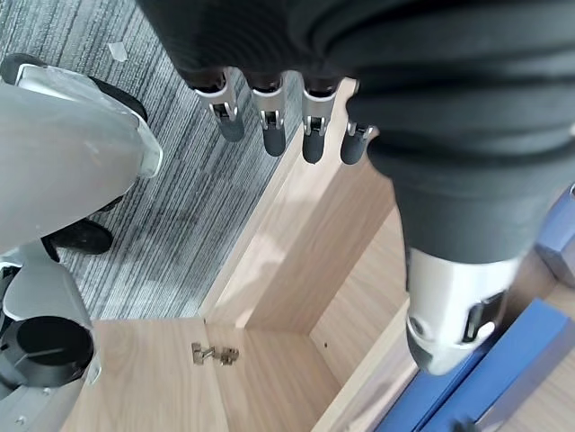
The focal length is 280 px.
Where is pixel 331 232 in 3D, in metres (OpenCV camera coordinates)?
(0.089, 0.005, 0.663)

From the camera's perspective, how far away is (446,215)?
5.3cm

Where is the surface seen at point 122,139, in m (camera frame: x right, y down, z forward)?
(-0.122, -0.065, 0.201)

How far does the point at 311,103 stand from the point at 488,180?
0.389 feet

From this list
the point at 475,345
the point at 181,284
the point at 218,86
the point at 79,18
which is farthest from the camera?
the point at 181,284

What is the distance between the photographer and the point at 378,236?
720 millimetres

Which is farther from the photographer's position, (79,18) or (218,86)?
(79,18)

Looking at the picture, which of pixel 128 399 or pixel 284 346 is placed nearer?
pixel 128 399

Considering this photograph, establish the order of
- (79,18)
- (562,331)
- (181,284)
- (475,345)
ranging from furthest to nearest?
(181,284) → (79,18) → (562,331) → (475,345)

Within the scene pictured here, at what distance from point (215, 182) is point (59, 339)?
372mm

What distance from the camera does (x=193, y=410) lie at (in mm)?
458

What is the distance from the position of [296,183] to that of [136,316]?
1.522ft

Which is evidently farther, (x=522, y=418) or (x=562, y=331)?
(x=522, y=418)

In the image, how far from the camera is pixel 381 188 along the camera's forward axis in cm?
66.5

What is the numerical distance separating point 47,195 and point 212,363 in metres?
0.501

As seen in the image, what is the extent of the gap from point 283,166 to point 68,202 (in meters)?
0.459

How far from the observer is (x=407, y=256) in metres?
0.068

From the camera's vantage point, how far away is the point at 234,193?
59.7 cm

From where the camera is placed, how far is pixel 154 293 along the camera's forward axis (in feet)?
2.049

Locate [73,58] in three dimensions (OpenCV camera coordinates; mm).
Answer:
(-331, -258, 420)

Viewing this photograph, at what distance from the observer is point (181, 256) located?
24.13 inches

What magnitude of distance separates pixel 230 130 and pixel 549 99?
0.469 feet

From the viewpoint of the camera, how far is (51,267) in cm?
38.1
